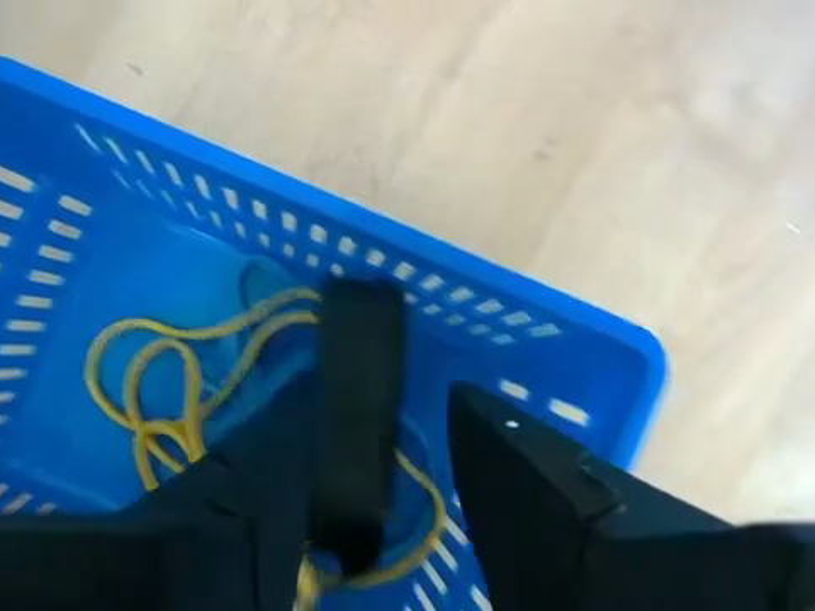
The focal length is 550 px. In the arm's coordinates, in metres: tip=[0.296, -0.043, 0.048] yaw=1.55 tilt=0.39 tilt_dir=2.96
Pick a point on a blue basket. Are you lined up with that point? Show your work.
Blue basket: pixel (84, 219)
Where the gripper would land: (368, 396)
Gap right in the image ~ -0.075 m
Gap up in the image ~ 0.046 m
Image right, in the arm's axes = (cos(yaw), sin(yaw)) = (cos(1.55), sin(1.55)) = (0.021, 1.000)
Image up, in the arm's axes = (-sin(yaw), cos(yaw)) = (-1.000, 0.021)
Move = gap right * image right + gap up * image up = -0.075 * (0.021, 1.000) + 0.046 * (-1.000, 0.021) = (-0.048, -0.074) m
Target = tip + move = (0.296, -0.043) + (-0.048, -0.074) = (0.248, -0.117) m
Distance to move = sqrt((-0.048)**2 + (-0.074)**2) = 0.088 m
Lined up (within 0.02 m)? 0.088 >= 0.02, so no
